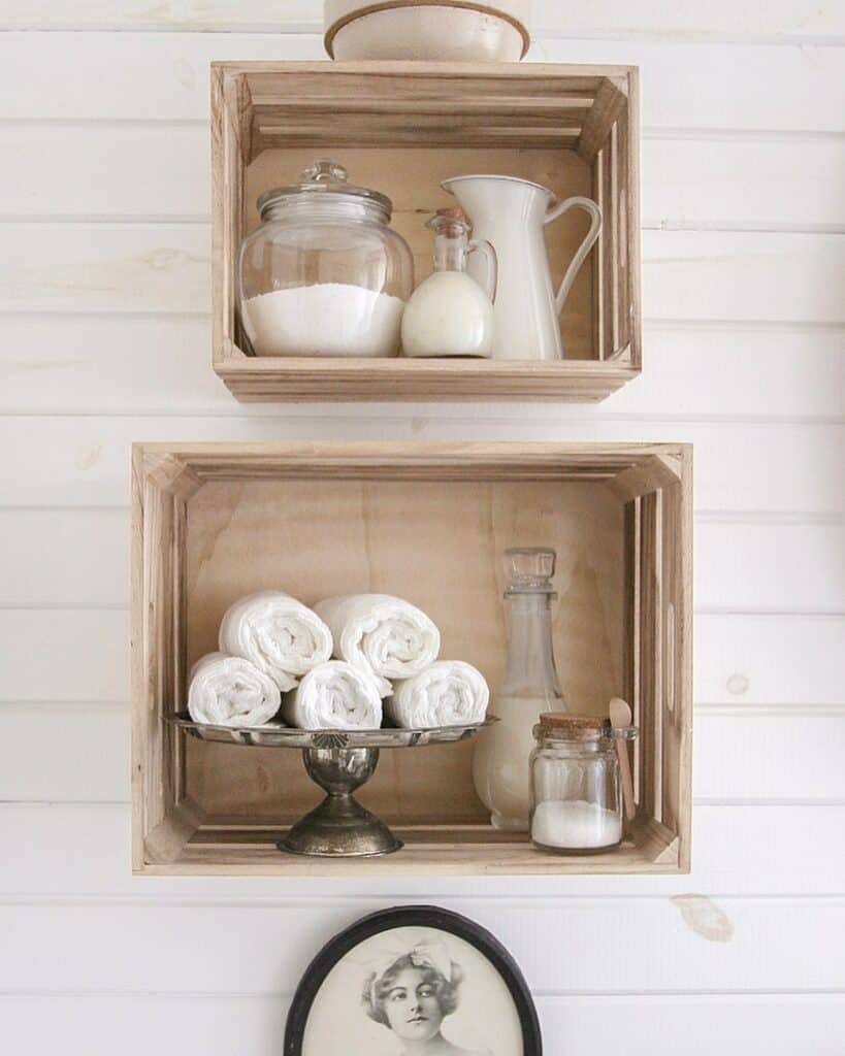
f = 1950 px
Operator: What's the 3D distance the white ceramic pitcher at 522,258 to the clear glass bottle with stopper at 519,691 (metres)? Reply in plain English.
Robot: As the crow flies, the white ceramic pitcher at 522,258 to the clear glass bottle with stopper at 519,691 is 0.35 metres.
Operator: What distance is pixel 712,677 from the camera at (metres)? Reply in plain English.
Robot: Measured from the camera, pixel 712,677 is 1.67 metres away.
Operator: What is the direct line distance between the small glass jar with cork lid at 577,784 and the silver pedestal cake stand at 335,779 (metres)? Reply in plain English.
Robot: distance from the small glass jar with cork lid at 577,784 to the silver pedestal cake stand at 335,779 is roughly 0.19 metres
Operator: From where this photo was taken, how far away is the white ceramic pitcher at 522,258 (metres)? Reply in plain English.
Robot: Seen from the camera, the white ceramic pitcher at 522,258 lies at a depth of 1.55 metres.
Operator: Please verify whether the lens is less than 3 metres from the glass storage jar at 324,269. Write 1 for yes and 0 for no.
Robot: 1
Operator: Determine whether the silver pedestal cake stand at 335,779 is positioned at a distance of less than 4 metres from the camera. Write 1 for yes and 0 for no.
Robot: 1
